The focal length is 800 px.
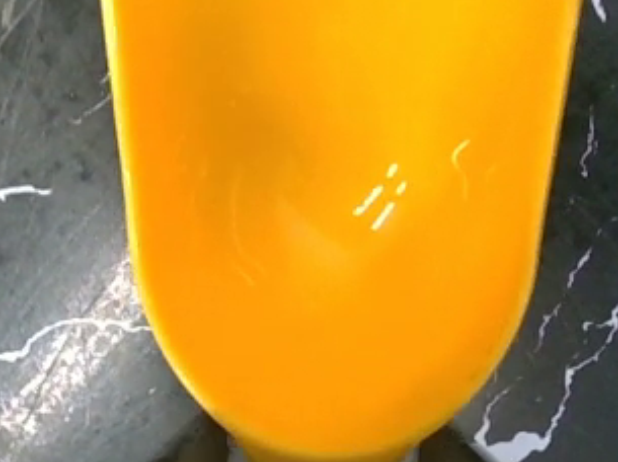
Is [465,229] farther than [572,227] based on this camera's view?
No

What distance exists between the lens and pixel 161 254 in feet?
0.38

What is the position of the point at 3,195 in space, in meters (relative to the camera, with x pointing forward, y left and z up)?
(0.151, 0.057, 0.006)

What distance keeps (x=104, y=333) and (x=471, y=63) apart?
0.285 feet

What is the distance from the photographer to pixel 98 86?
0.15 m

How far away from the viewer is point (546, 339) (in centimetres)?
16.3

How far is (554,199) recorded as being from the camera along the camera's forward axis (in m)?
0.16

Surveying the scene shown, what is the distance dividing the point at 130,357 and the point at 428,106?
0.08m

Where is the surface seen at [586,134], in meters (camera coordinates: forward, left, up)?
(0.154, -0.053, 0.018)

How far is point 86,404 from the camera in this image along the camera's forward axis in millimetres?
161

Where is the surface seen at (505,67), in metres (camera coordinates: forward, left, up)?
(0.122, -0.030, 0.024)

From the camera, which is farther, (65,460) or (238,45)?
(65,460)

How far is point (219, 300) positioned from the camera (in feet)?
0.38

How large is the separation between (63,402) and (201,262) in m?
0.06

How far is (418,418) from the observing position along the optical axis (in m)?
0.11

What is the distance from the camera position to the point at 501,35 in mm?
122

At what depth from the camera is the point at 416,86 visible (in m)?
0.12

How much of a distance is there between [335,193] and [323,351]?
24 millimetres

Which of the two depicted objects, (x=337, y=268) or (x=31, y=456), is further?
(x=31, y=456)

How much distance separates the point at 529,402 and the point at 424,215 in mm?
68
